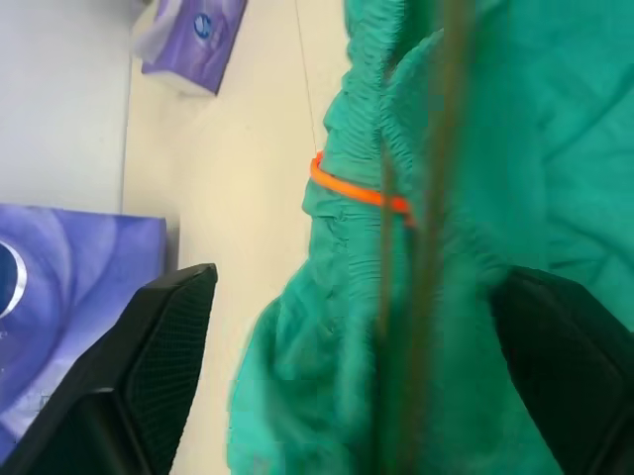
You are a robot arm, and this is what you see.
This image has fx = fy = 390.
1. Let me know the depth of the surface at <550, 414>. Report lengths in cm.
7.4 cm.
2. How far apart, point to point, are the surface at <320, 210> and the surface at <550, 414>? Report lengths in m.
0.086 m.
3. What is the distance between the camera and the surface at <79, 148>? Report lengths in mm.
566 mm.
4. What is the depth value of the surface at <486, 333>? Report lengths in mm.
89 mm.
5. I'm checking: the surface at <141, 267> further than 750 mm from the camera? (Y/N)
N.
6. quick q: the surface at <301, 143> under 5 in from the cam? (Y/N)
N.
